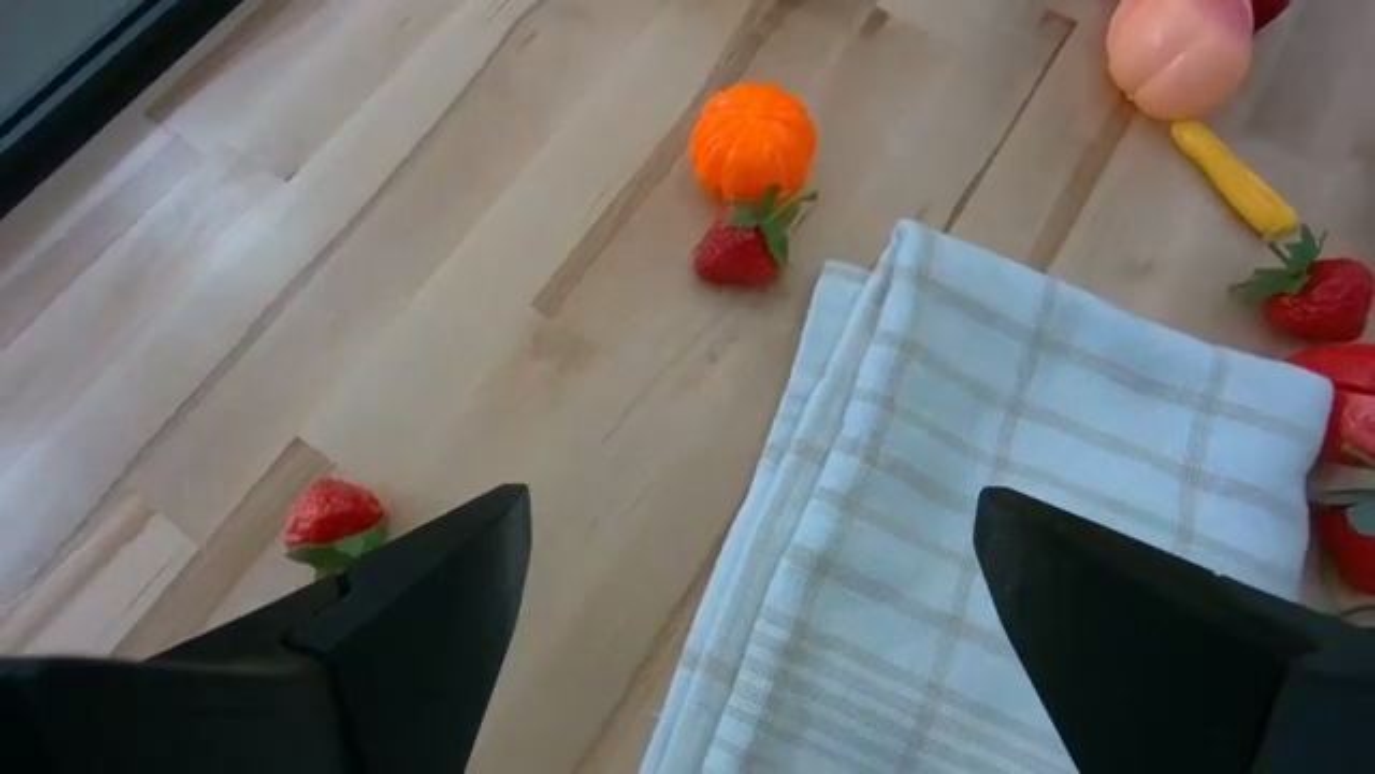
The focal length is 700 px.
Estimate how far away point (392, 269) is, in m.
0.302
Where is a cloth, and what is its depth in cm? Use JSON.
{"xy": [976, 383], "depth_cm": 24.6}
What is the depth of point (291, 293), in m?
0.299
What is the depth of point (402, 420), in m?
0.280
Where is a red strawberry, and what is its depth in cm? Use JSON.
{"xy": [336, 529], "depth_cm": 24.3}
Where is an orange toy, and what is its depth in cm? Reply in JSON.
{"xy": [757, 132], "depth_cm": 27.8}
